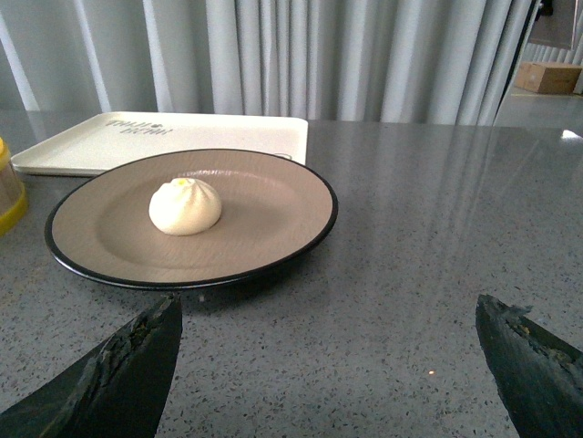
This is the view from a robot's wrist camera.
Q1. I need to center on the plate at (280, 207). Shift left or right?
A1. Left.

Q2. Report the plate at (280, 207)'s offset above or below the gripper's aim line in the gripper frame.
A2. Down: 87 mm.

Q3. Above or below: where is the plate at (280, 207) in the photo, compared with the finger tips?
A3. Above.

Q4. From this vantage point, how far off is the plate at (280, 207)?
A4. Approximately 339 mm.

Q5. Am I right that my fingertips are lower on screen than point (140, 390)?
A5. No.

